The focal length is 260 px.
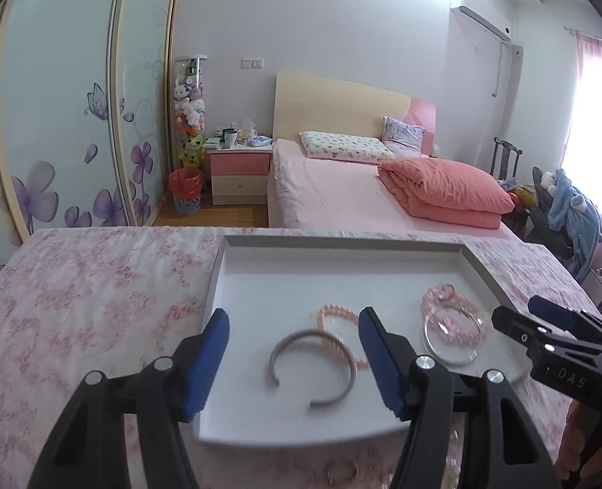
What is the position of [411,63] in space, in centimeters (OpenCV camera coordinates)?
(100.6, -163.9, 172.3)

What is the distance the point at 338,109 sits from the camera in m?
1.870

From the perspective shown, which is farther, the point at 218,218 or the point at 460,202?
the point at 218,218

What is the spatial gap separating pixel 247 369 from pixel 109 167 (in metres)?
1.383

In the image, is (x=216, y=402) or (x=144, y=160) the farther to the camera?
(x=144, y=160)

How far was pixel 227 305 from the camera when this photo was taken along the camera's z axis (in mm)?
232

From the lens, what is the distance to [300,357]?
7.71 inches

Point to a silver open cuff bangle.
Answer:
(312,363)

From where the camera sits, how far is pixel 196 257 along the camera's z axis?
0.287 meters

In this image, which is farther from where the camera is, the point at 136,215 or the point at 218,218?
the point at 218,218

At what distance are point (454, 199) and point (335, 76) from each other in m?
1.434

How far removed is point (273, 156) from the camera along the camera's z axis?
5.692ft

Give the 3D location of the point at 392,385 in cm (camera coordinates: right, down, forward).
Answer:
(3.0, 4.5, 7.0)

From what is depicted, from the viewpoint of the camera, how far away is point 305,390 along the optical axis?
17.1 cm

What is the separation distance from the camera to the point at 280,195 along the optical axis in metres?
1.267

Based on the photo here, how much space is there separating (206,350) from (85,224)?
1231mm

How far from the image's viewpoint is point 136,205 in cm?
137.4

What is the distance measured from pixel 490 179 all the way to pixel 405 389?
1.550 meters
